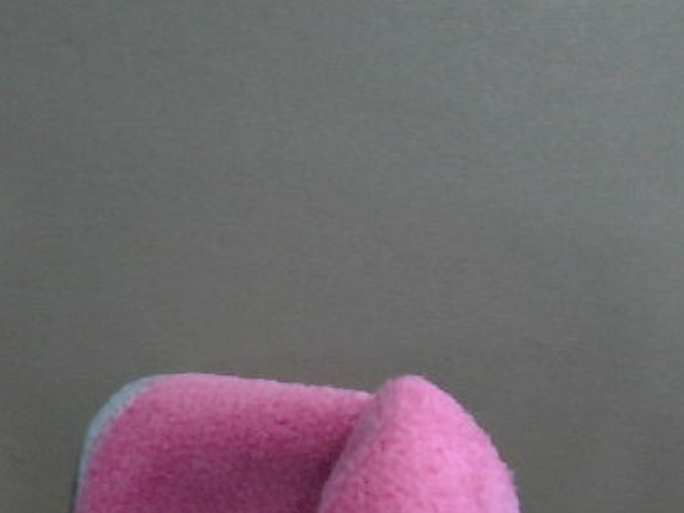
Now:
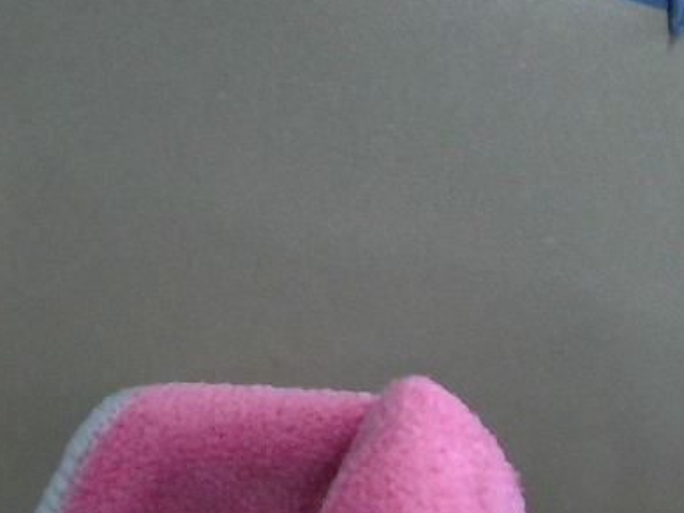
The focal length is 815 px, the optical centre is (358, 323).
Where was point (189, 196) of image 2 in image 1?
[454, 189]
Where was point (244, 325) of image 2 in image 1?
[506, 310]
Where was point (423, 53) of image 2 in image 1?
[673, 46]
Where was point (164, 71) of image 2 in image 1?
[430, 72]
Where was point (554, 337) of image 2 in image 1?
out of view
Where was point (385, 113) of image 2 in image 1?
[637, 104]
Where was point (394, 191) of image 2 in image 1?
[646, 178]
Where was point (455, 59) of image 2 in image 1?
out of view
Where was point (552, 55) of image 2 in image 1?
out of view
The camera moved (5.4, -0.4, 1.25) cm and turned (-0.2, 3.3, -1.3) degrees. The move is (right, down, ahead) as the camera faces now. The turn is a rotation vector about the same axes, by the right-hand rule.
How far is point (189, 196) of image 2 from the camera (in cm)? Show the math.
Match in image 1: (454, 189)
Lens distortion: small
Corrected for the turn = (454, 189) rotated by (0.2, -3.3, 1.3) degrees = (410, 188)
Shift in x = 410 − 189 = 221 px
Pixels from centre = 410 − 358 = 52 px
Depth = (focal length × move right − pixels from centre × move ahead) ÷ shift = (815 × 5.4 − 52 × 1.25) ÷ 221 = (4401 − 65) ÷ 221 = 4336 ÷ 221 = 19.6 cm
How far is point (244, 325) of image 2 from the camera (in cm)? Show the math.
Match in image 1: (506, 310)
Lens distortion: small
Corrected for the turn = (506, 310) rotated by (0.2, -3.3, 1.3) degrees = (458, 310)
Shift in x = 458 − 244 = 214 px
Pixels from centre = 458 − 358 = 100 px
Depth = (focal length × move right − pixels from centre × move ahead) ÷ shift = (815 × 5.4 − 100 × 1.25) ÷ 214 = (4401 − 125) ÷ 214 = 4276 ÷ 214 = 20.0 cm
